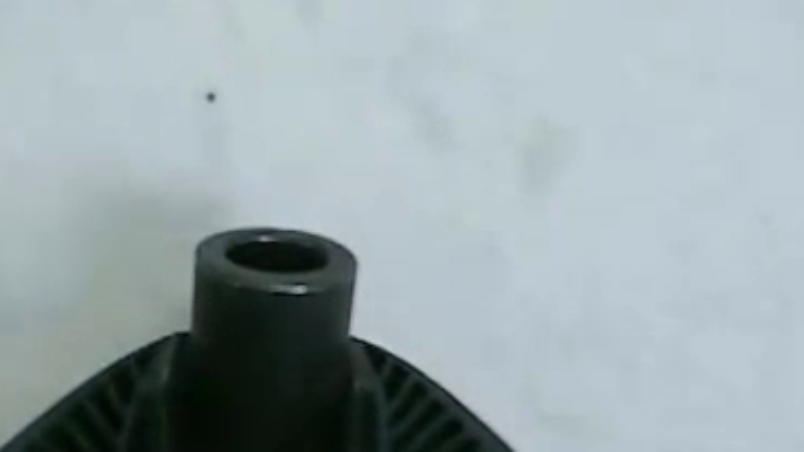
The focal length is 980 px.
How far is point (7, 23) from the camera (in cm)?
13.4
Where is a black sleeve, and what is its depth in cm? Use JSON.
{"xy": [272, 385], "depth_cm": 11.4}
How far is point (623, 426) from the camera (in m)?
0.14
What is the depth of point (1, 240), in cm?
13.9
